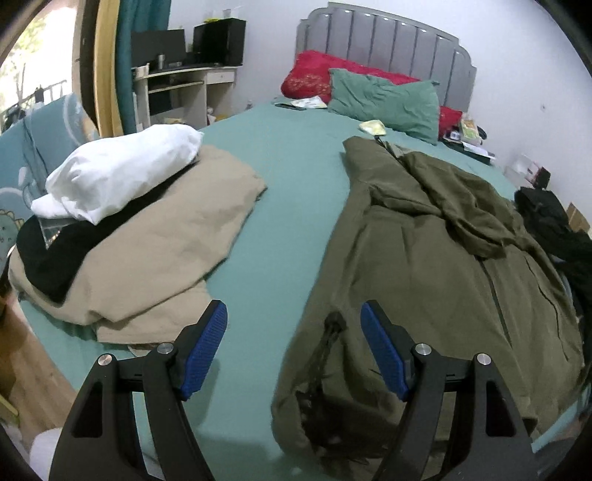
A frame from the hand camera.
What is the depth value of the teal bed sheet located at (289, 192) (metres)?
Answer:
It's 0.376 metres away.
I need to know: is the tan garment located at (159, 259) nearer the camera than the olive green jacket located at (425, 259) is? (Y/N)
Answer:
Y
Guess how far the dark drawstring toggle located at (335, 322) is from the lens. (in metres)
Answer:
The camera is 0.179 metres from the dark drawstring toggle located at (335, 322).
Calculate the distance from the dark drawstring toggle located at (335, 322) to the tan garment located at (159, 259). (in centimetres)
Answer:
Straight line: 16.8 centimetres.
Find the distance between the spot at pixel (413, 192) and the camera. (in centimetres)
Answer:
About 39.0 centimetres.
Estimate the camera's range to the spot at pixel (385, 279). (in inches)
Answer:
Looks like 9.0 inches.
